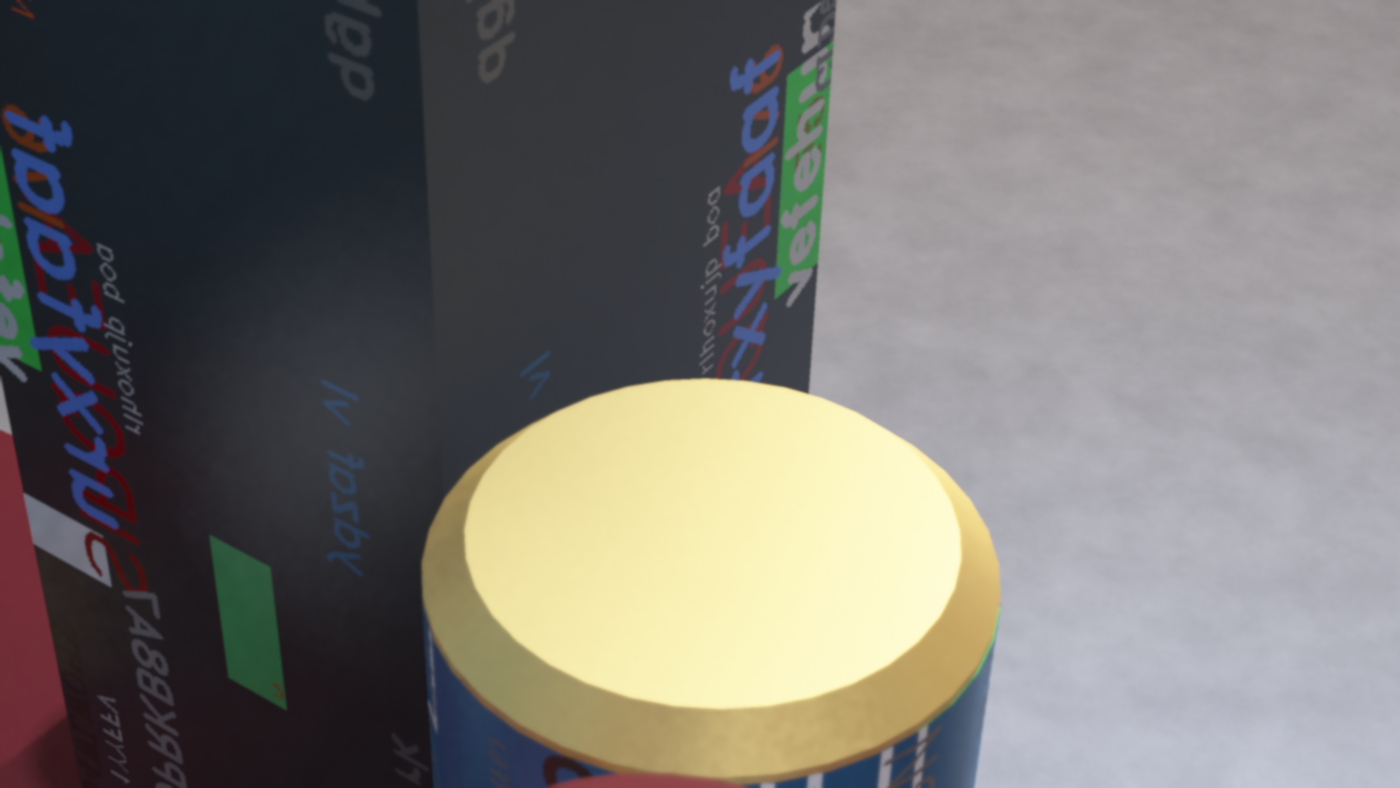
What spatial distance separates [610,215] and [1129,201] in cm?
182.2

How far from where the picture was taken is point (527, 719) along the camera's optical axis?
199 mm

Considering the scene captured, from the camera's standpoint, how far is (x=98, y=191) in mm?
251

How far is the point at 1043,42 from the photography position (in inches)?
88.26

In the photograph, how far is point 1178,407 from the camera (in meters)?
1.80

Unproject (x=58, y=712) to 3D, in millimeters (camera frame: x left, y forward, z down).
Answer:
(103, 377, 51)

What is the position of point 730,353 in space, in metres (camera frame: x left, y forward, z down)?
(-0.004, 0.287, -0.005)

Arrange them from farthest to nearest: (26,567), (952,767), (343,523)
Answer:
1. (26,567)
2. (343,523)
3. (952,767)

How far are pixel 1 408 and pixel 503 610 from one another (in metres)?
1.64

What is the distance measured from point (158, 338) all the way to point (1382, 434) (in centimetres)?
162.7

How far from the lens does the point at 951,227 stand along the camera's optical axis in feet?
6.52

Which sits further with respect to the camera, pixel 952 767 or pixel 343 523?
pixel 343 523

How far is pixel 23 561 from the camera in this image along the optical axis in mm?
405

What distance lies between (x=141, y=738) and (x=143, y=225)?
0.290 feet

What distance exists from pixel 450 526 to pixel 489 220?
0.03 m

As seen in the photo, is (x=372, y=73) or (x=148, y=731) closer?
(x=372, y=73)

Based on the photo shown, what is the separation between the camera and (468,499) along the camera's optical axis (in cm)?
21.6

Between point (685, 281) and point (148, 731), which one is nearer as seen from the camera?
point (685, 281)

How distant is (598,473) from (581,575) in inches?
0.56

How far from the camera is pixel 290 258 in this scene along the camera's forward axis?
0.24 metres

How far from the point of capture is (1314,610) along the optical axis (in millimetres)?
1623

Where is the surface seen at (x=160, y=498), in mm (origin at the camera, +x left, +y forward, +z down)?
(63, 276, 12)

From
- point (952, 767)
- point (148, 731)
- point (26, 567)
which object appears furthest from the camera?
point (26, 567)
